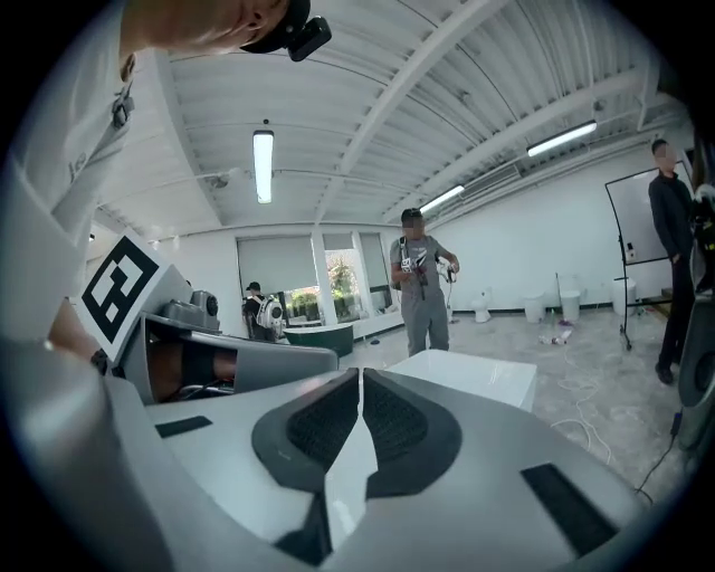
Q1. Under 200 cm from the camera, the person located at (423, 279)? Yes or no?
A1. Yes

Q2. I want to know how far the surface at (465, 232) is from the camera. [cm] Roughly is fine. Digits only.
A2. 367

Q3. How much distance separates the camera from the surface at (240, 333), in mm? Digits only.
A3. 2624

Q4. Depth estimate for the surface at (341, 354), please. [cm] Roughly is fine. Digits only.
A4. 289

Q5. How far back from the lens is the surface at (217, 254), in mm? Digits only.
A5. 2538

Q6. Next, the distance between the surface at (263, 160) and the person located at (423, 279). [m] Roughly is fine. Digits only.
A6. 1.91

